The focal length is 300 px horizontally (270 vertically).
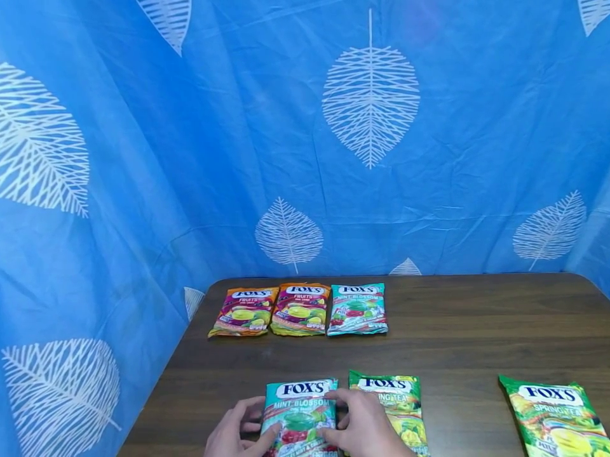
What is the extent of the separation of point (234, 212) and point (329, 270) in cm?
30.4

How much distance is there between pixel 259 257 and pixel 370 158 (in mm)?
408

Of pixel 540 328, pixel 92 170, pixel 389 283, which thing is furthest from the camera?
pixel 389 283

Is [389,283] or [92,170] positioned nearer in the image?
[92,170]

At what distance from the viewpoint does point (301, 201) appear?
0.662 m

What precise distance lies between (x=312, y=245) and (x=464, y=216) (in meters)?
0.365

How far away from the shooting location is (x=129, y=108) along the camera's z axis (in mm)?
555

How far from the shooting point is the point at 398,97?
490 mm

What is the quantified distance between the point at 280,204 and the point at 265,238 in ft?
0.380

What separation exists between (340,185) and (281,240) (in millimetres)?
219

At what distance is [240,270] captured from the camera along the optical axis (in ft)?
2.758

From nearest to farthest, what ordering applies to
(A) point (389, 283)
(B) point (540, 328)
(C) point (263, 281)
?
(B) point (540, 328) → (A) point (389, 283) → (C) point (263, 281)

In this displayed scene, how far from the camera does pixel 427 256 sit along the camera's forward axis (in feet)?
2.423

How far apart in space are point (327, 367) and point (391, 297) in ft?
0.780

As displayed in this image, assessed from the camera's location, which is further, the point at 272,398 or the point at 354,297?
the point at 354,297

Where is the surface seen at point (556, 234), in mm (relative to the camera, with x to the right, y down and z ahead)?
(588, 15, 639)

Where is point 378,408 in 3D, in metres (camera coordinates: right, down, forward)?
(0.104, 0.284, 0.413)

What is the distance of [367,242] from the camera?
73.4cm

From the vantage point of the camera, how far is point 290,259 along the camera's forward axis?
78.2 cm

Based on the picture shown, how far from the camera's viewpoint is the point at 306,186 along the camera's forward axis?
0.637 m

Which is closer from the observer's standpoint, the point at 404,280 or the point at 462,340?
the point at 462,340

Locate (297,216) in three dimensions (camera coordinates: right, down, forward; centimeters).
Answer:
(-1.7, -3.1, 69.2)

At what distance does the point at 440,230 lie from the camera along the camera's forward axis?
67.3cm
